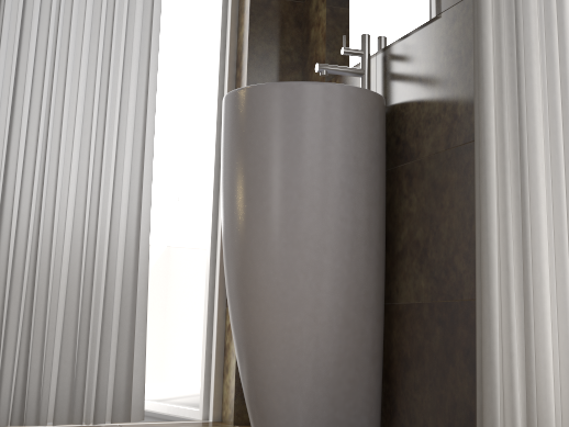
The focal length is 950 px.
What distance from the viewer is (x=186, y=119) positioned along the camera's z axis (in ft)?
12.2

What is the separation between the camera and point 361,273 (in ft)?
8.03

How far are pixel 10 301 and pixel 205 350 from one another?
28.2 inches

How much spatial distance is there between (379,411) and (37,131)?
1.32 m

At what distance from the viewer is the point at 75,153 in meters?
3.05

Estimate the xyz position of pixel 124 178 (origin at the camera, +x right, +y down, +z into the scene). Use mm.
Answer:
(-506, -118, 3086)

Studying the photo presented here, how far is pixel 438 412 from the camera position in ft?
7.57

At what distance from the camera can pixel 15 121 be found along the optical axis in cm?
295

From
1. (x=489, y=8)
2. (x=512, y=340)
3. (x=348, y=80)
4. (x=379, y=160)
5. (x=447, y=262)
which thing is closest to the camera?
(x=512, y=340)

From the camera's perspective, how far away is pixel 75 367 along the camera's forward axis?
9.70 feet

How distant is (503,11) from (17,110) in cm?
160

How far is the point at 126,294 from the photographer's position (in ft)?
9.86

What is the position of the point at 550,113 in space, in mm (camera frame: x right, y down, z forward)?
(519, -192, 1821)

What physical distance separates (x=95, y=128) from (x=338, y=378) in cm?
118

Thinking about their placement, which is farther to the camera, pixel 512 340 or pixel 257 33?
pixel 257 33

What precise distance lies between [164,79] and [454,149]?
6.39 ft

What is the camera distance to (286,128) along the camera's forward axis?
241 cm

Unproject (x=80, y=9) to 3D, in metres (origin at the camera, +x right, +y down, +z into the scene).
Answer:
(-0.66, -0.66, 3.07)

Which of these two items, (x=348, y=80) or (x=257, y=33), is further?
(x=257, y=33)

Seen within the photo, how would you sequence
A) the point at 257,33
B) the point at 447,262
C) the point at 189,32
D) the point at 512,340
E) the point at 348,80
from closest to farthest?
1. the point at 512,340
2. the point at 447,262
3. the point at 348,80
4. the point at 257,33
5. the point at 189,32

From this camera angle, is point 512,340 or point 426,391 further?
point 426,391

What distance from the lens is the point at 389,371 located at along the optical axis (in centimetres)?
257

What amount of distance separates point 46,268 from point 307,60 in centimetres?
109
